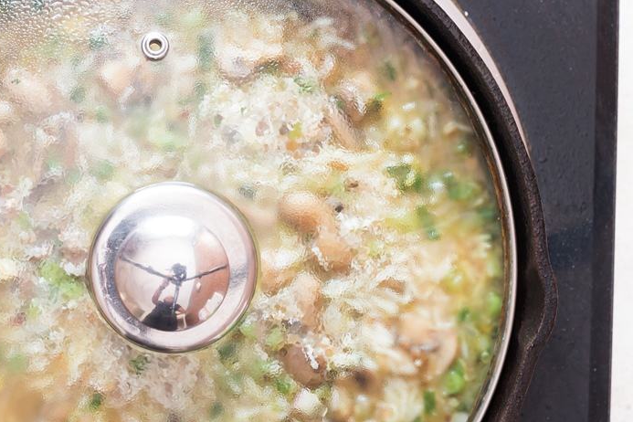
Q1. Quick check: the metal knob on lid at (172, 268) wider than 3 cm? Answer yes or no.
A1. Yes

Q2. Let me know the depth of the metal knob on lid at (172, 268). [cm] Round it.
A2. 44 cm

